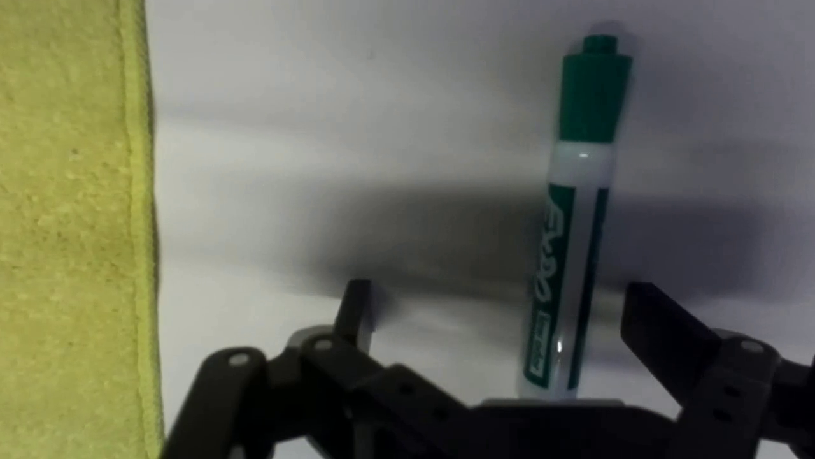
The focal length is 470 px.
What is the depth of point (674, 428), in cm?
7.9
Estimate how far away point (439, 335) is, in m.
0.162
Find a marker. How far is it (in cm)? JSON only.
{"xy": [569, 255], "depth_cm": 13.7}
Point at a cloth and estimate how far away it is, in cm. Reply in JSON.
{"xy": [69, 222], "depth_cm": 15.0}
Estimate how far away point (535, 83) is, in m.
0.138
